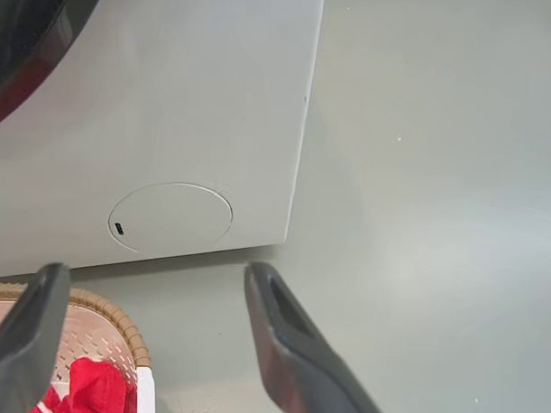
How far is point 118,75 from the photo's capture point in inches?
11.06

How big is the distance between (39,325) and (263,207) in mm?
336

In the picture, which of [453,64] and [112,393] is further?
[453,64]

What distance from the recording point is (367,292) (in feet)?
1.56

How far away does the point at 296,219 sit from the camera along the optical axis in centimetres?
53.4

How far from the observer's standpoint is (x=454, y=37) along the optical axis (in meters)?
0.80

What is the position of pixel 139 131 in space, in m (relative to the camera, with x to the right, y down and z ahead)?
(-0.097, -0.055, 0.317)

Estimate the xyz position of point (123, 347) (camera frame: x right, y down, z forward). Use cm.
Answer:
(-9.9, 9.4, 27.4)

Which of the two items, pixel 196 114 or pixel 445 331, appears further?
pixel 445 331

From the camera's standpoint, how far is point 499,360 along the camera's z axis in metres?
0.44

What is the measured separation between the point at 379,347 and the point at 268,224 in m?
0.16

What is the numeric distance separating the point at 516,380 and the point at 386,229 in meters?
0.19

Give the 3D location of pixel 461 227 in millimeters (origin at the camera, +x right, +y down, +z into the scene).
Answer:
(199, 26, 540)

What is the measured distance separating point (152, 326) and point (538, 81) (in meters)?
0.63

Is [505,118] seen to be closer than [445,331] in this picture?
No

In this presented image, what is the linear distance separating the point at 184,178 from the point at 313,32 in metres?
0.14

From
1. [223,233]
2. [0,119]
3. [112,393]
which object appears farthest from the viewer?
[223,233]

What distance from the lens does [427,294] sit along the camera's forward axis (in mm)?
480

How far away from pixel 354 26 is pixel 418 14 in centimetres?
10.9

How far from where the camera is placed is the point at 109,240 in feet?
1.31

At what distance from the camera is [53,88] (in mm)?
274

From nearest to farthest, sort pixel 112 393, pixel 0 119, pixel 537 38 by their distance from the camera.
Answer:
pixel 0 119, pixel 112 393, pixel 537 38

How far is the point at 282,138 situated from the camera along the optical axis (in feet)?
1.16
